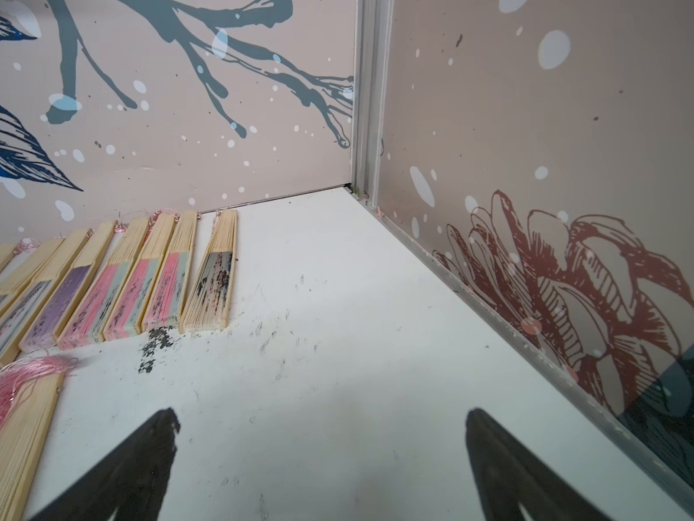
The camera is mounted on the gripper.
(1) Give the horizontal offset in the image from the fingertips to the fans located at (116, 285).
Solution: left: 21.2 cm
(2) How far ahead, along the approach direction, is the fans located at (116, 285) from the gripper fingers?
Solution: about 19.5 cm
